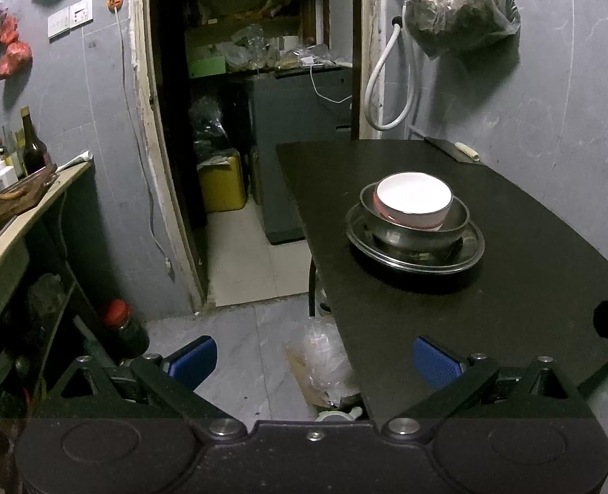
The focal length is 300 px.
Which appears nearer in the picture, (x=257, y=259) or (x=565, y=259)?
(x=565, y=259)

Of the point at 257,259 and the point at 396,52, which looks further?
the point at 257,259

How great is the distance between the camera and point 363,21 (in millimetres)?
775

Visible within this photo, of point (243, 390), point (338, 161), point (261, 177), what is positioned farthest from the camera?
point (261, 177)

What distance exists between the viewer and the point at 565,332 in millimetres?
222

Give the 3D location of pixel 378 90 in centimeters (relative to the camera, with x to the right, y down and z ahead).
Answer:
(24.2, -52.8, 89.8)

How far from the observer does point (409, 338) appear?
24.3cm

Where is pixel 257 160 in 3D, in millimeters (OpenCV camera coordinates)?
(-220, -409, 1380)

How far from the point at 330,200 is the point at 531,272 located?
1.004 ft

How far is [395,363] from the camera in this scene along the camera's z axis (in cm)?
22.4

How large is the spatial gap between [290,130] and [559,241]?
115.5 centimetres

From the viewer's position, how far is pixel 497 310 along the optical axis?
0.853ft

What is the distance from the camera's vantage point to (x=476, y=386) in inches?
2.62

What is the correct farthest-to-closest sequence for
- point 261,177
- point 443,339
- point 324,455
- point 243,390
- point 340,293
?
point 261,177, point 243,390, point 340,293, point 443,339, point 324,455

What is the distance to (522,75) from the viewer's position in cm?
43.0

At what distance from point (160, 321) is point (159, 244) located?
0.406 metres

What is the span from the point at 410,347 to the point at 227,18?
7.164 ft

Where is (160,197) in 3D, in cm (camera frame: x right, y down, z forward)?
(-48.9, -17.3, 94.7)

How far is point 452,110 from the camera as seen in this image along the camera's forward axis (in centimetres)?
70.3

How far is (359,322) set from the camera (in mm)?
262

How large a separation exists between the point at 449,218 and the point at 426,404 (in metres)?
0.289

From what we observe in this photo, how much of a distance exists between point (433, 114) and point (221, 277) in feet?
3.829

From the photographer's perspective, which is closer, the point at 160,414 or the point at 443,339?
the point at 160,414
